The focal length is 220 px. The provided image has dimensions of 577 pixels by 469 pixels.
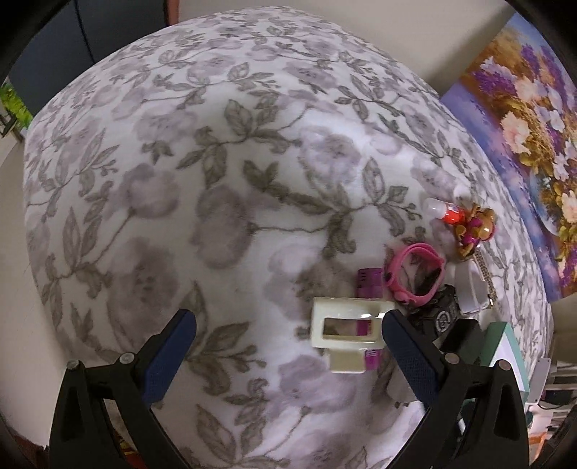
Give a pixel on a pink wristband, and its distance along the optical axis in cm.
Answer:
(415, 274), 17.7 cm

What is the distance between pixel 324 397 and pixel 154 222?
0.614 feet

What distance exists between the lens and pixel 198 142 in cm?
17.0

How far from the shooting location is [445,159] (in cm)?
23.1

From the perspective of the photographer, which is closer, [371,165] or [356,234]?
[356,234]

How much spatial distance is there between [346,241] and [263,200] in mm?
72

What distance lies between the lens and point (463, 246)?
186mm

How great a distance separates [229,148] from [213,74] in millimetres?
133

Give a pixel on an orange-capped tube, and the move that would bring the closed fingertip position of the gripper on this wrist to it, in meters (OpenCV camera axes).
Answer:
(442,211), offset (0.159, -0.072, 0.054)

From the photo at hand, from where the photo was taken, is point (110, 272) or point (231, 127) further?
point (231, 127)

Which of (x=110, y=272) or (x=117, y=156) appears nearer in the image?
(x=110, y=272)

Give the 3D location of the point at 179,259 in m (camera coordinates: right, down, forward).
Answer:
(-0.077, 0.008, 0.146)

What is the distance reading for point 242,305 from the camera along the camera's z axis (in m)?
0.147

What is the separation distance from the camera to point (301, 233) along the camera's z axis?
16.6 cm

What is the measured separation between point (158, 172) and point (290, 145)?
118 mm

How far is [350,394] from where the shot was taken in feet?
0.466

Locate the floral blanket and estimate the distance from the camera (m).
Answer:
[216,180], 0.165 m

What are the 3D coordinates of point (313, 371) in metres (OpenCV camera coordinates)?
(0.019, 0.090, 0.143)

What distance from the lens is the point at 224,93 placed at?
0.191 meters

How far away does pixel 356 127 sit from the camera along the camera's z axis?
195mm
